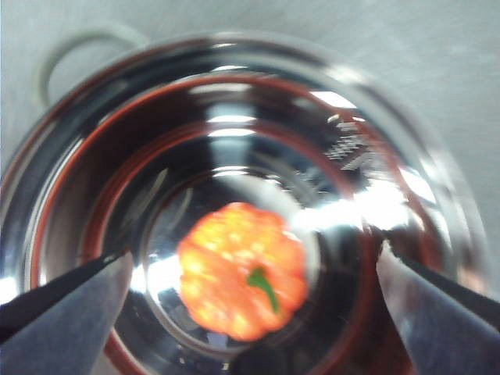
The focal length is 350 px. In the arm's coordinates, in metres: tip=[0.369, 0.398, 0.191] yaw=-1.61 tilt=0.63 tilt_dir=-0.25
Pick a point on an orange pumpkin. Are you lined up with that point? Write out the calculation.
Orange pumpkin: pixel (244, 269)
Going straight down, the gripper lands at: (237, 259)
Gap right in the image ≈ 0.004 m
Gap up in the image ≈ -0.005 m
Image right, in the arm's axes = (cos(yaw), sin(yaw)) = (cos(-1.61), sin(-1.61)) = (-0.039, -0.999)
Image up, in the arm's axes = (-sin(yaw), cos(yaw)) = (0.999, -0.039)
Move = gap right * image right + gap up * image up = 0.004 * (-0.039, -0.999) + (-0.005) * (0.999, -0.039) = (-0.005, -0.004) m
New position = tip + move = (0.369, 0.398) + (-0.005, -0.004) = (0.364, 0.394) m
Length of the move = sqrt((-0.005)^2 + (-0.004)^2) = 0.006 m
Lined up (within 0.02 m)? 0.006 < 0.02, so yes
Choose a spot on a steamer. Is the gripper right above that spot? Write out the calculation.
Steamer: pixel (235, 55)
Going straight down, the gripper lands at: (237, 259)
Gap right in the image ≈ -0.007 m
Gap up in the image ≈ 0.116 m
Image right, in the arm's axes = (cos(yaw), sin(yaw)) = (cos(-1.61), sin(-1.61)) = (-0.039, -0.999)
Image up, in the arm's axes = (-sin(yaw), cos(yaw)) = (0.999, -0.039)
Move = gap right * image right + gap up * image up = -0.007 * (-0.039, -0.999) + 0.116 * (0.999, -0.039) = (0.116, 0.002) m
New position = tip + move = (0.369, 0.398) + (0.116, 0.002) = (0.485, 0.400) m
Length of the move = sqrt(0.116^2 + 0.002^2) = 0.116 m
Lined up (within 0.02 m)? 0.116 >= 0.02, so no
